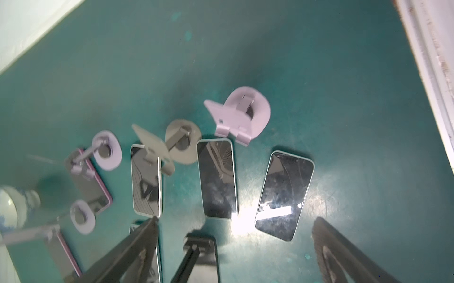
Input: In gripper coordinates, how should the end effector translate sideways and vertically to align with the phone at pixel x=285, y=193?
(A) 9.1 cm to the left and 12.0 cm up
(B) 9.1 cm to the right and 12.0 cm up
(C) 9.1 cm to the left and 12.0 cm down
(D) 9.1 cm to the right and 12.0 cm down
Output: (D) 9.1 cm to the right and 12.0 cm down
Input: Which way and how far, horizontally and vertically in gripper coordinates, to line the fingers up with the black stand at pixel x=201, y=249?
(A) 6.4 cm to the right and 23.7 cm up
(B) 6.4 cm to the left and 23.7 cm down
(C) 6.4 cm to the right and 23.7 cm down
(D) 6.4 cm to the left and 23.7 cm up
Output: (B) 6.4 cm to the left and 23.7 cm down
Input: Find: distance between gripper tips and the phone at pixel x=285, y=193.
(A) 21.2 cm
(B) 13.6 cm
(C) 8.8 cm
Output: (A) 21.2 cm
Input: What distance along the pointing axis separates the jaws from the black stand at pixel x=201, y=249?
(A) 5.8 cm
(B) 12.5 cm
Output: (B) 12.5 cm
